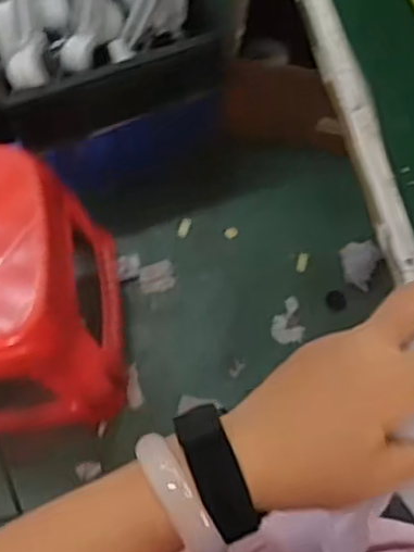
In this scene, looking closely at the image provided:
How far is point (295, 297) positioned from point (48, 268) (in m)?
0.62

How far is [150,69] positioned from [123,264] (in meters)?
0.39

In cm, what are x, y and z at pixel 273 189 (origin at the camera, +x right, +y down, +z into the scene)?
(12.7, -16.9, 143.4)

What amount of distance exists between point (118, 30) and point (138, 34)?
1.35 inches

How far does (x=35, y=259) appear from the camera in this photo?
94.0 centimetres

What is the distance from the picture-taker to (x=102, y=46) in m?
1.12

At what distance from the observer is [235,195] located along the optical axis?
1.44 m

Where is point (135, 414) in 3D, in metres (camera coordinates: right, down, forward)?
(-0.136, 0.259, 1.386)

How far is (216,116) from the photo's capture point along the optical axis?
1364mm

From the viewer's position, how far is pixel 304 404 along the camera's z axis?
333 mm

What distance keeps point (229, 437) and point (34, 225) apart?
2.178 ft

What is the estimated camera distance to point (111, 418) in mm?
1362

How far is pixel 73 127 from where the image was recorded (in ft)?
4.17

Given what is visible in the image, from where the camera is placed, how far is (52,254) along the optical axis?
98.1 cm

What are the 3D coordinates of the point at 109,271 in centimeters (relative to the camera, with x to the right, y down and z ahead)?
(-17.4, -1.0, 129.1)

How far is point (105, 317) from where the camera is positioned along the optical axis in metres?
1.27
